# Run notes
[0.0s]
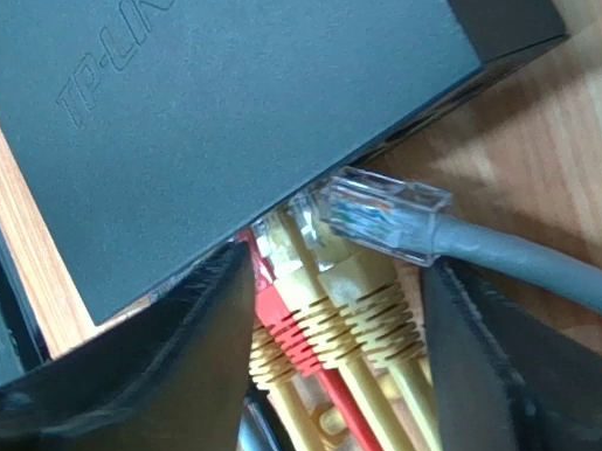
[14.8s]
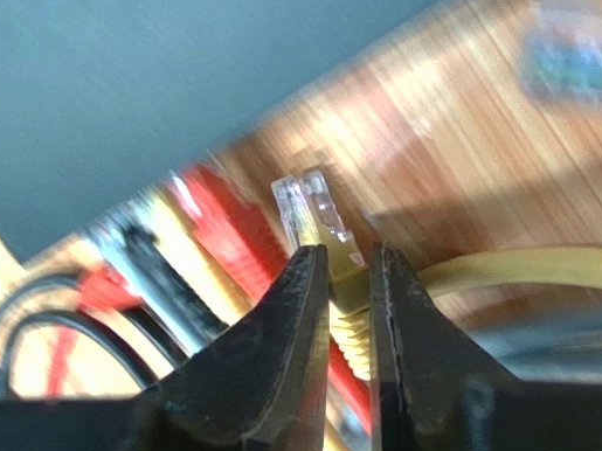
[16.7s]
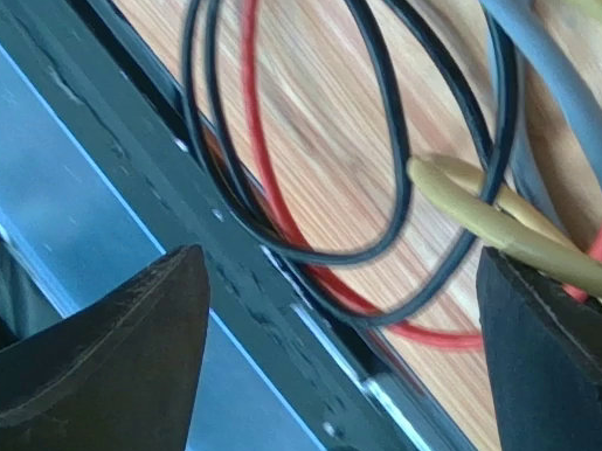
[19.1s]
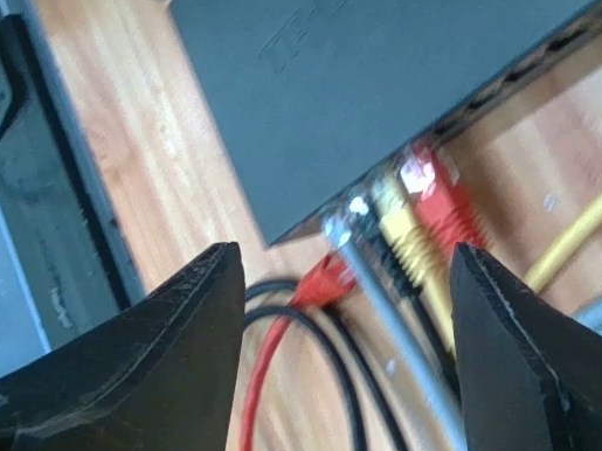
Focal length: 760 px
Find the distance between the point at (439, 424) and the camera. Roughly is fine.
257 mm.

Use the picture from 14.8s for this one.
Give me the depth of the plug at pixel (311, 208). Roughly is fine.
157 mm.

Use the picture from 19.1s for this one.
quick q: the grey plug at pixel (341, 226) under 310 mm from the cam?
Yep.

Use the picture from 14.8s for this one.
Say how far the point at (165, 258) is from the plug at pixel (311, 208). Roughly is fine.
40 mm.

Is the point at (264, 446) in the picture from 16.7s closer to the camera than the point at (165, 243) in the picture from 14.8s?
Nope.

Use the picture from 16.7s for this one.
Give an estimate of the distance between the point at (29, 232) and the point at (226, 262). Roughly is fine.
398 mm.

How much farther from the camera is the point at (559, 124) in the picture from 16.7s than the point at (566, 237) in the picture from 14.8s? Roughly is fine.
81 mm.

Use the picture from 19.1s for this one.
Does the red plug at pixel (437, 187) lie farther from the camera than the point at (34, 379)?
Yep.

